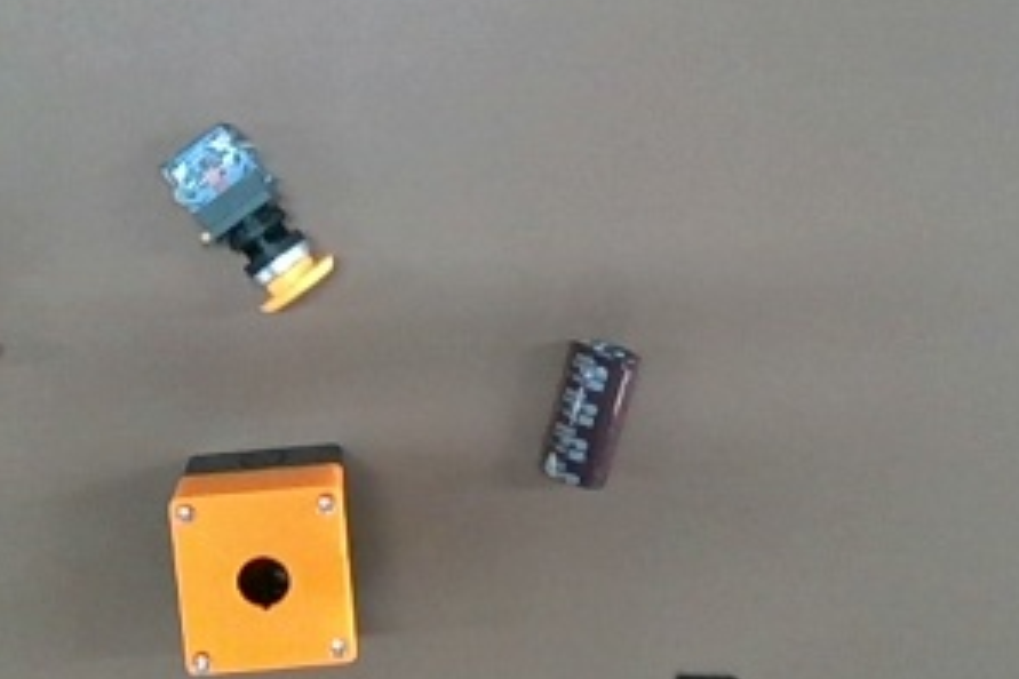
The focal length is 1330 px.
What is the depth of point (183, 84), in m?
0.587
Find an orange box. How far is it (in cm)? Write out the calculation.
Position in the image: (255, 519)
Opposite edges: (252, 454), (270, 670)
Size in the image = √((270 - 252)² + (670 - 454)²) = 217 px
True size ≈ 9.1 cm
Distance from the camera = focal length · true size / size in the image = 1330 · 9.1 / 217 = 55.8 cm
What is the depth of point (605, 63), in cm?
59.1
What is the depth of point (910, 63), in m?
0.594
